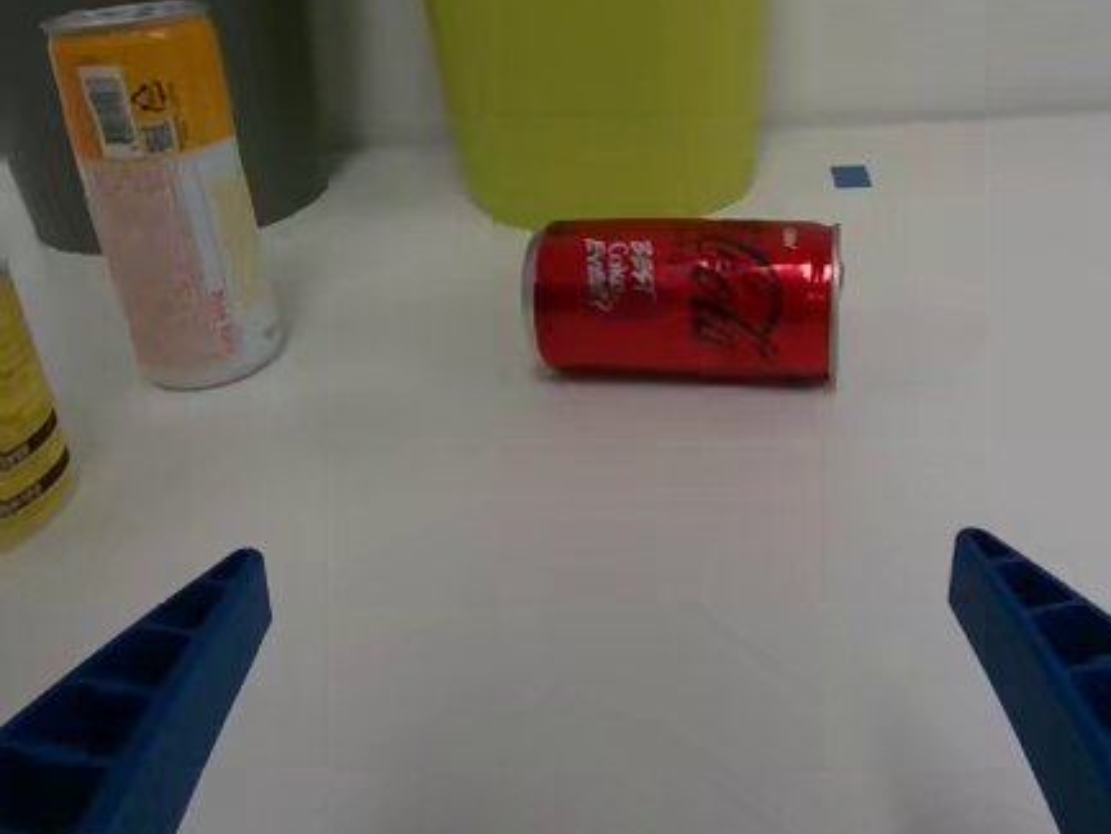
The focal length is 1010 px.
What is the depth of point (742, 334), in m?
0.327
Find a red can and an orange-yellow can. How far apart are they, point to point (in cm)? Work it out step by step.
Red can: at (614, 293), depth ~ 33.4 cm
Orange-yellow can: at (147, 111), depth ~ 32.8 cm
Gap across the image ~ 16.4 cm
Depth gap = 33.4 - 32.8 = 0.6 cm
Total distance = sqrt(gap across the image**2 + depth gap**2) = sqrt(16.4**2 + 0.6**2) = 16.4 cm
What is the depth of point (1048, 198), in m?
0.496
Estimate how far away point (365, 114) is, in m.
0.666
